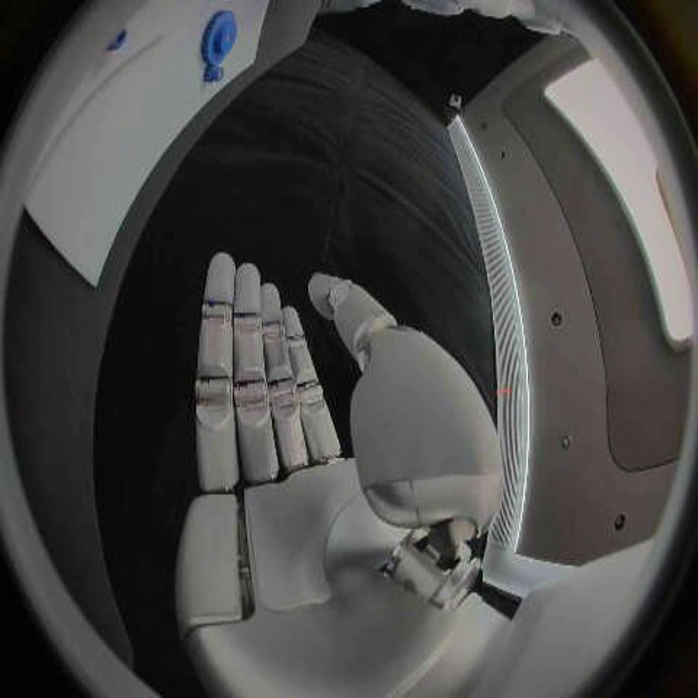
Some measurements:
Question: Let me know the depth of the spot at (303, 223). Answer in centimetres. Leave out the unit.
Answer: 60.2

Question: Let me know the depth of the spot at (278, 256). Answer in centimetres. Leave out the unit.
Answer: 55.1

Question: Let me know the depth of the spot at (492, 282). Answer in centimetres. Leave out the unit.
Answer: 108.1

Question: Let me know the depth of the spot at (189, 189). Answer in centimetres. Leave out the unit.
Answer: 43.6

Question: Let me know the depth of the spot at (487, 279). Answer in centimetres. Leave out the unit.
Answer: 110.3

